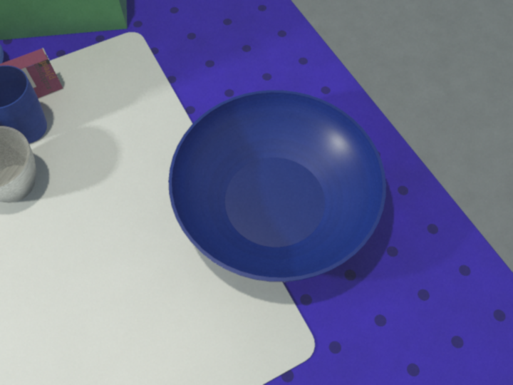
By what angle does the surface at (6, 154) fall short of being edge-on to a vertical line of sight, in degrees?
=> 19
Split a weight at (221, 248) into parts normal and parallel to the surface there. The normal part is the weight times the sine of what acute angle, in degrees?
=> 48
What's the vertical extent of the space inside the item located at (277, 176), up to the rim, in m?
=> 0.045
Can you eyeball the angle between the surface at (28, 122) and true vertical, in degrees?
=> 5
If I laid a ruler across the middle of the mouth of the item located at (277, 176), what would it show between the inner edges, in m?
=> 0.178
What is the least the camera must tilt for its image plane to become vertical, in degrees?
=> 63
